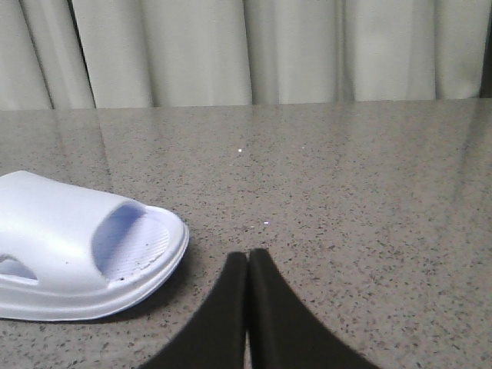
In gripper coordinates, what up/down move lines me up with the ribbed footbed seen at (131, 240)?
5.8 cm down.

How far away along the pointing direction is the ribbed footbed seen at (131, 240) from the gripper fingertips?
12.4 cm.

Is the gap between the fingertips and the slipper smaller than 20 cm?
Yes.

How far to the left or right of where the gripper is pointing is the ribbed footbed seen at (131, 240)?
7.8 cm to the left.

